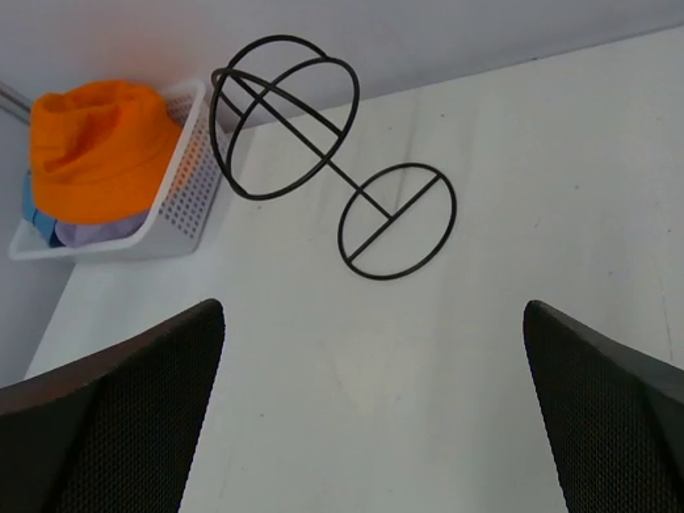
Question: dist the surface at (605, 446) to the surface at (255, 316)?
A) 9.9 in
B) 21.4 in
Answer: B) 21.4 in

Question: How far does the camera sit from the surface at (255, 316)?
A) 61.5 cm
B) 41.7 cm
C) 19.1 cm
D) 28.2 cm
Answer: A) 61.5 cm

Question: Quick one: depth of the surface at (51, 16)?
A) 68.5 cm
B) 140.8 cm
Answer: A) 68.5 cm

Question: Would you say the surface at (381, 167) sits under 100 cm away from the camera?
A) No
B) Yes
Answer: B) Yes

